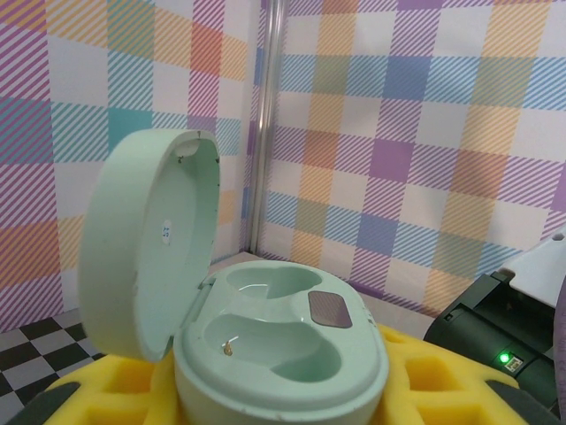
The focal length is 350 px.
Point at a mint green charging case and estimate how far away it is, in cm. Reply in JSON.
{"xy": [276, 343], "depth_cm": 7.1}
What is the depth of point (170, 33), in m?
0.63
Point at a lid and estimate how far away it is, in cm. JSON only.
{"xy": [142, 189], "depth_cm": 5.6}
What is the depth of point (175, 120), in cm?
69.2
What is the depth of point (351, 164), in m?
0.83
